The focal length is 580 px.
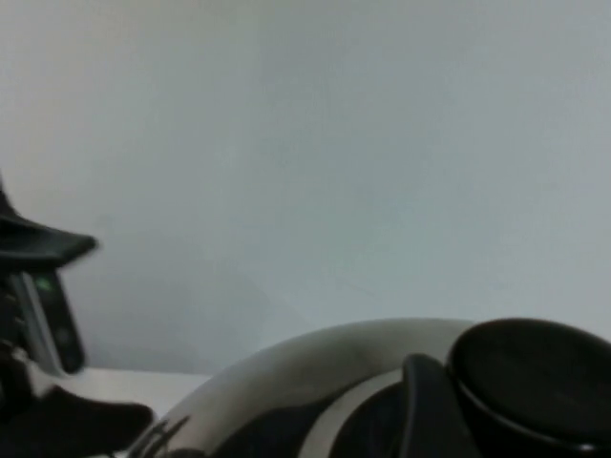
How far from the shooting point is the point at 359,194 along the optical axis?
2.602ft

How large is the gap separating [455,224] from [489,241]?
0.150 ft

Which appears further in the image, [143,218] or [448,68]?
[143,218]

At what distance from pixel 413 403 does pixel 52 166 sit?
91.4 cm

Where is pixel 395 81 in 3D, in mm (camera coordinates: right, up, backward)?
(115, 201, -727)

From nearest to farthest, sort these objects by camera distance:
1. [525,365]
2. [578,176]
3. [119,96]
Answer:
[525,365]
[578,176]
[119,96]

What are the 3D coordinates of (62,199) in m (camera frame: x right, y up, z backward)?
(-0.380, 0.066, -0.919)

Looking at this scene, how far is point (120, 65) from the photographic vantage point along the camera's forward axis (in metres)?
0.87

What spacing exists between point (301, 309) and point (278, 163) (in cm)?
22.5

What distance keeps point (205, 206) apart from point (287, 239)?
15.5 centimetres

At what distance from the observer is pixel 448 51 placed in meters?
0.68

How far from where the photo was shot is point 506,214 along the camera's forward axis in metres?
0.69

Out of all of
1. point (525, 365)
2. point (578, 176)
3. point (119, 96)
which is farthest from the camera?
point (119, 96)

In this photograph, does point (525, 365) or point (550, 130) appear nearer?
point (525, 365)

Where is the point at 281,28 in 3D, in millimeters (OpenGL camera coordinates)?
(-31, 292, -796)

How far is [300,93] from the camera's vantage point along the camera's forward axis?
0.81 metres

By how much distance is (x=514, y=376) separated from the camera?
0.352 feet

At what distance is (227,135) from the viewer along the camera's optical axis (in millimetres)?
886

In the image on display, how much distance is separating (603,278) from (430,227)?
20.6 centimetres

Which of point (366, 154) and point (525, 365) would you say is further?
point (366, 154)

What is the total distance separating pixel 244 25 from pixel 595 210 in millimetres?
514

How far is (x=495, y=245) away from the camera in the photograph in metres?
0.70

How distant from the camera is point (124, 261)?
3.219ft
